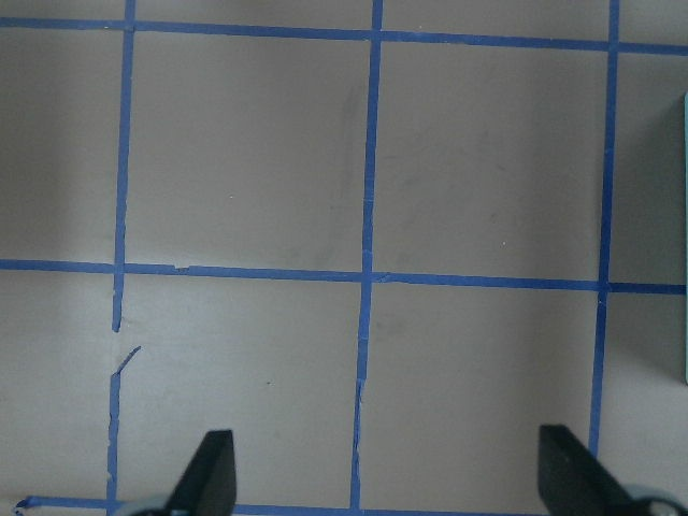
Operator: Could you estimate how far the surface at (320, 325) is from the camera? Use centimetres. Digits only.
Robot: 49.9
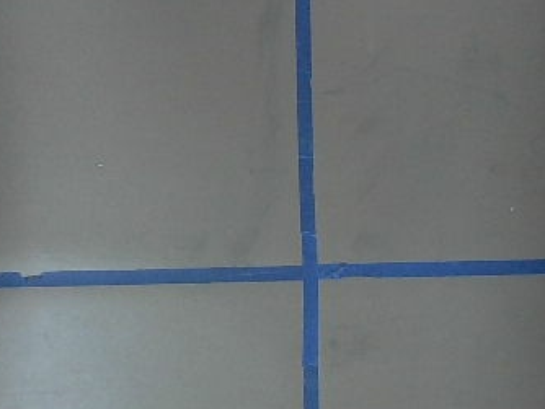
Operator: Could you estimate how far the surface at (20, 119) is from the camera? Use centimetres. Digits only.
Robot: 50.8
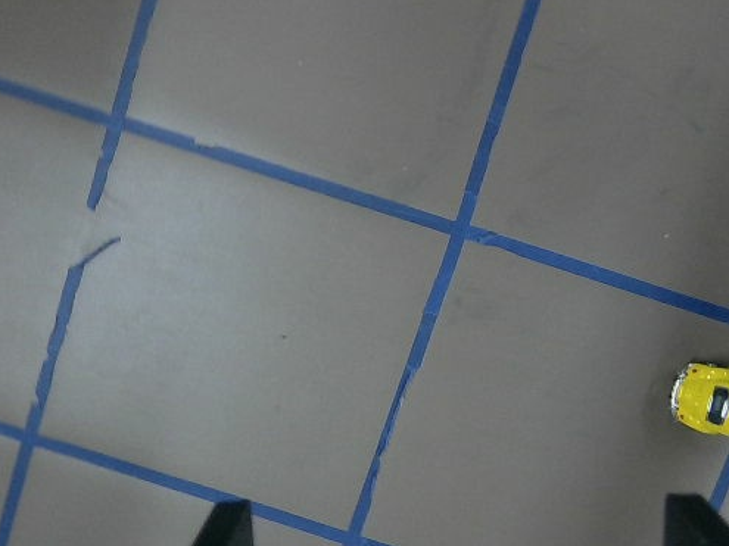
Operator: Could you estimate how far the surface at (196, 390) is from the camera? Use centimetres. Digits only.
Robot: 49.9
